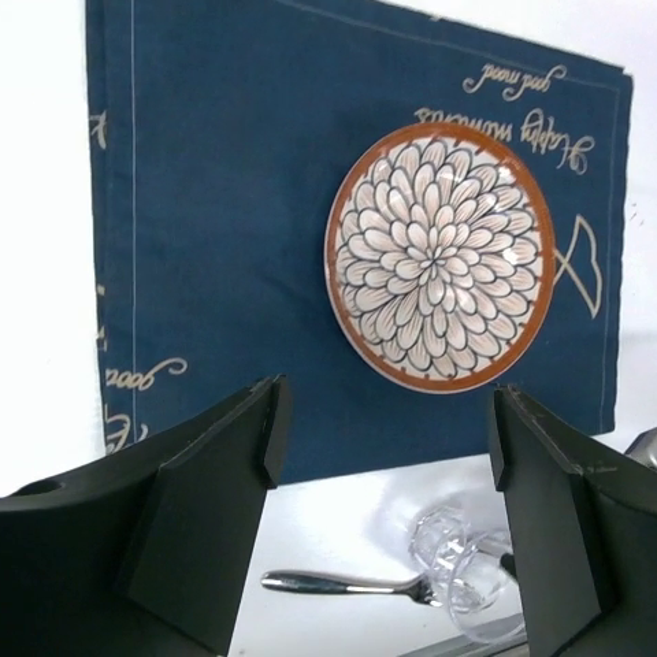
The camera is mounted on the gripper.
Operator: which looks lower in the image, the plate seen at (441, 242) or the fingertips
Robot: the fingertips
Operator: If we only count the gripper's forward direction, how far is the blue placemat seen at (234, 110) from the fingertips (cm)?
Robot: 26.5
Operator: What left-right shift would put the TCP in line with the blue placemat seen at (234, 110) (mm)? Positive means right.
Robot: -113
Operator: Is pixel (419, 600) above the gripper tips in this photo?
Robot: no
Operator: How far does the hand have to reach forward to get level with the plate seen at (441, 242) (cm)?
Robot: 25.4
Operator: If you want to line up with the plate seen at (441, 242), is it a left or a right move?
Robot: right
